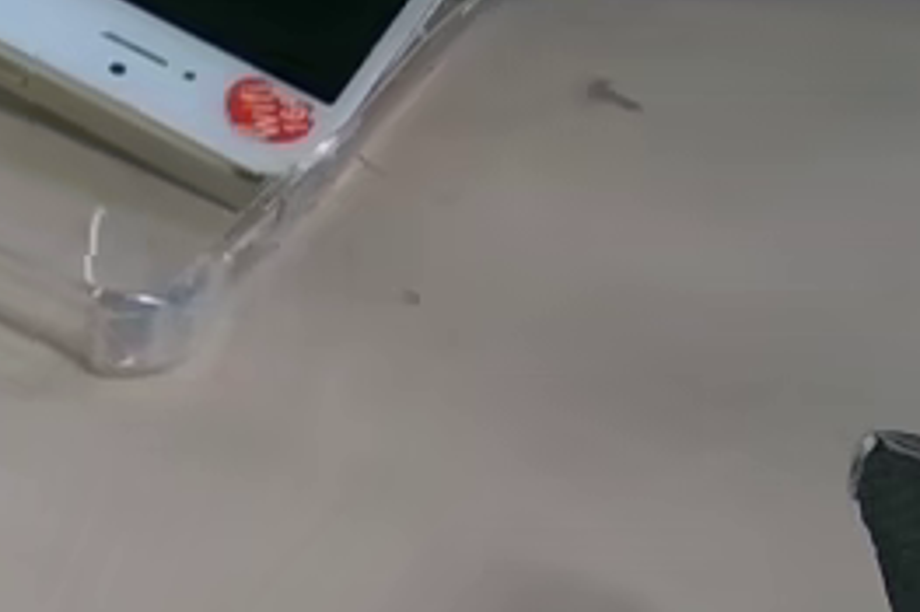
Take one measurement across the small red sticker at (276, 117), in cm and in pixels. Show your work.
Real span ≈ 1.1 cm
Edges: (228, 94), (309, 134)
Apparent span = √((309 − 228)² + (134 − 94)²) = 90 px
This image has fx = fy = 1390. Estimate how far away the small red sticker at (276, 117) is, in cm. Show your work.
Distance = focal length × real span / apparent span = 1390 × 1.1 / 90 = 17.0 cm
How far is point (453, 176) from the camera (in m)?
0.172
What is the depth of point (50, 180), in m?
0.160
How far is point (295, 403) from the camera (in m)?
0.145
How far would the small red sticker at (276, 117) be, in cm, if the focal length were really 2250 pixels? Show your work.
Distance = focal length × real span / apparent span = 2250 × 1.1 / 90 = 27.5 cm
